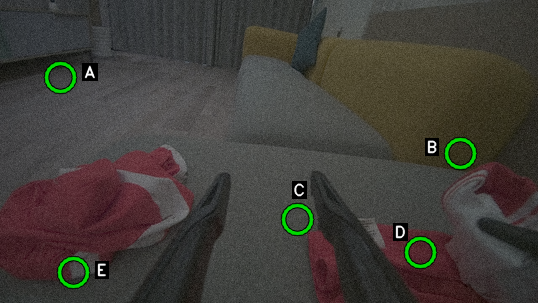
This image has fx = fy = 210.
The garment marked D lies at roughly 209 mm from the camera.
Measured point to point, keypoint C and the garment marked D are 136 mm apart.
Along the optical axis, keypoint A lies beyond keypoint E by 1535 mm.
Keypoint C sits 268 mm from the camera.
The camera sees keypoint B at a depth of 637 mm.
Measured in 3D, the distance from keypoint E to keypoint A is 2407 mm.
